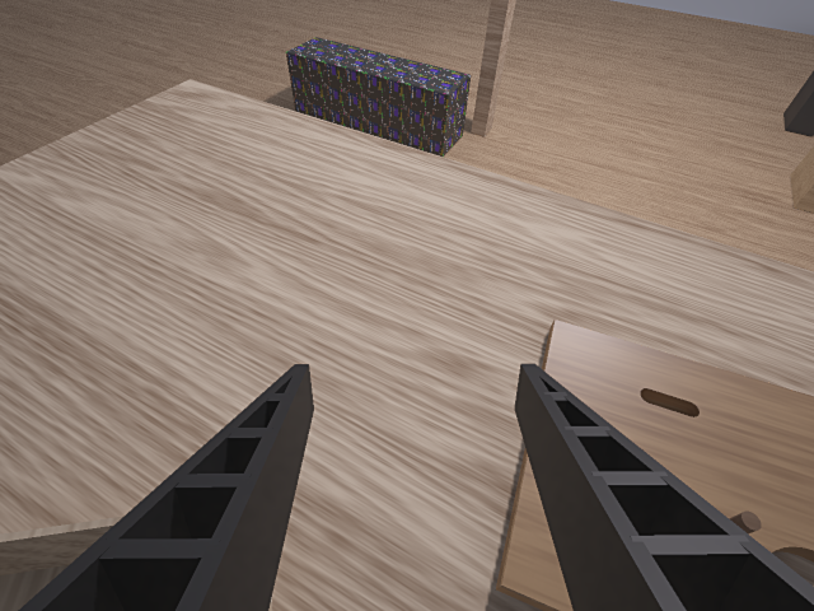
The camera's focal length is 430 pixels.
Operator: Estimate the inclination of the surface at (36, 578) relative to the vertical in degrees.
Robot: Roughly 90°.
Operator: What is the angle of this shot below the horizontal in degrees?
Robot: Roughly 49°.
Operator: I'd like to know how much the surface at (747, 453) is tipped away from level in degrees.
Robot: Roughly 0°.
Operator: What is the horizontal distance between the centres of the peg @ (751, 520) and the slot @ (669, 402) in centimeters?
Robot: Roughly 7 cm.
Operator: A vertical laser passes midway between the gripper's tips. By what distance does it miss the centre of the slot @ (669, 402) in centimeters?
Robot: Roughly 13 cm.
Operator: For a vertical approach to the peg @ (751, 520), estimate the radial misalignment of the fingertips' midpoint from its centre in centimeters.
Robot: Roughly 9 cm.
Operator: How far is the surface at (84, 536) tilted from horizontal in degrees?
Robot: Roughly 89°.
